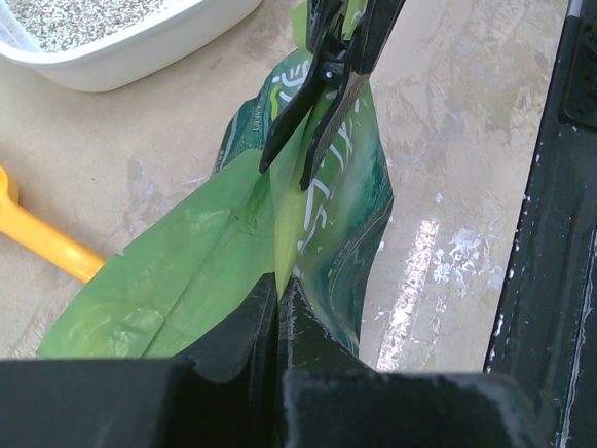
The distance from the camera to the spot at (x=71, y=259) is 29.8 cm.
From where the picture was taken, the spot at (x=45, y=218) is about 33.9 cm away.
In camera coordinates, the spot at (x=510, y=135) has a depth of 36.8 cm.
